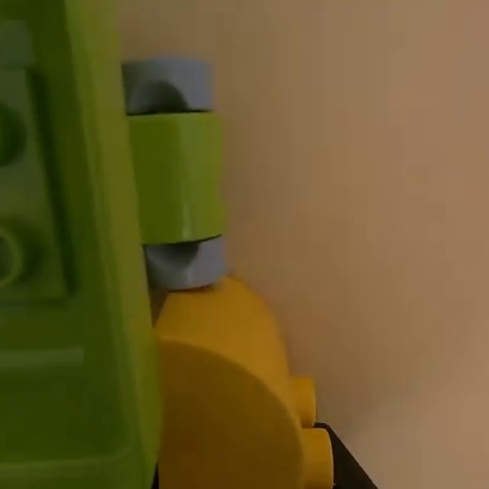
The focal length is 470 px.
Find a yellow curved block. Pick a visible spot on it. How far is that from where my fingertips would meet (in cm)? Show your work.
Where the fingertips would meet: at (248, 453), depth ~ 9.5 cm
Yellow curved block: at (231, 462), depth ~ 6.8 cm
Ahead = object depth - fingertip depth = 6.8 - 9.5 = -2.7 cm
Right of the fingertips ~ -0.3 cm
Down from the fingertips ~ -0.8 cm
Total distance = sqrt(ahead**2 + right**2 + down**2) = sqrt((-2.7)**2 + (-0.3)**2 + (-0.8)**2) = 2.8 cm
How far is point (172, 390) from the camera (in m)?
0.07
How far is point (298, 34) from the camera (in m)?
0.08
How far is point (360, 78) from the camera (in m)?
0.08
